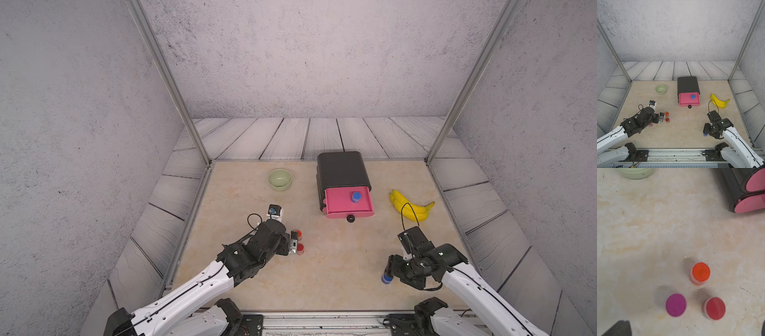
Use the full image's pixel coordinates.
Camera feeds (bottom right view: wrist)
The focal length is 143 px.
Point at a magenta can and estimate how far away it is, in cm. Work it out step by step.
Pixel: (675, 305)
Endpoints: (665, 305), (686, 305)
Apparent span = 686 - 665 = 21 px
Physical span ≈ 3.1 cm
Depth = focal length · physical span / apparent span = 143 · 3.1 / 21 = 21.1 cm
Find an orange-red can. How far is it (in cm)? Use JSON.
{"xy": [701, 273], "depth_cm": 23.4}
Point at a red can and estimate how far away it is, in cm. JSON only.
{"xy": [713, 308], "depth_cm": 21.5}
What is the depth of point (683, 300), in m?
0.216
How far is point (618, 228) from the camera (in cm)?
27.7
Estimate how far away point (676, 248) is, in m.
0.276
